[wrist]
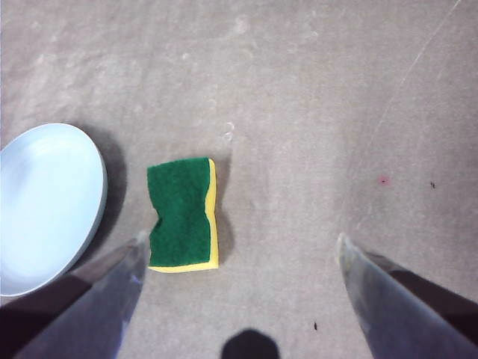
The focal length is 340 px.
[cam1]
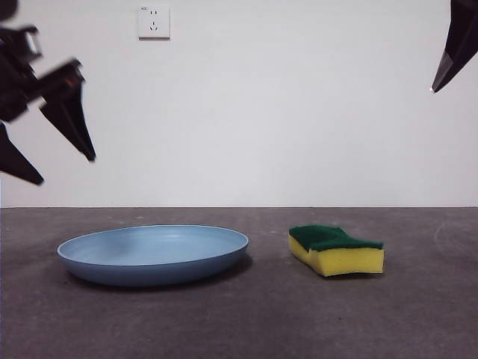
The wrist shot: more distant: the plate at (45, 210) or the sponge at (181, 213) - The plate.
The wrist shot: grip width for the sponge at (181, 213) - 5.4 centimetres.
